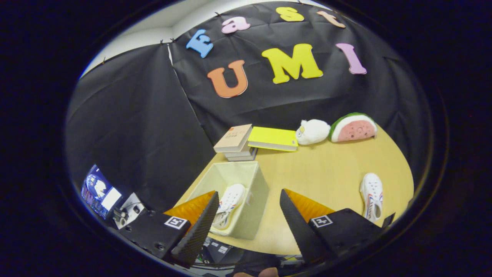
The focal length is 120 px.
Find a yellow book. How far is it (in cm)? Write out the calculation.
Location: (273, 139)
Endpoints: (249, 136), (297, 141)
Size in the image = √((297 - 249)² + (141 - 136)²) = 48 px
Real size ≈ 26.7 cm
Depth = focal length · real size / size in the image = 120 · 26.7 / 48 = 66.8 cm
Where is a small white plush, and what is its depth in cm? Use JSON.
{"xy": [313, 131], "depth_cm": 57.4}
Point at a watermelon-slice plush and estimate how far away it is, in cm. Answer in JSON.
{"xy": [353, 127], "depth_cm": 44.5}
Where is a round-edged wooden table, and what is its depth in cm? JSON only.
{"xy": [326, 169], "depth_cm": 43.1}
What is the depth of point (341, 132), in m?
0.498
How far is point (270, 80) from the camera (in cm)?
75.1
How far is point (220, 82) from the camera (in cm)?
86.3
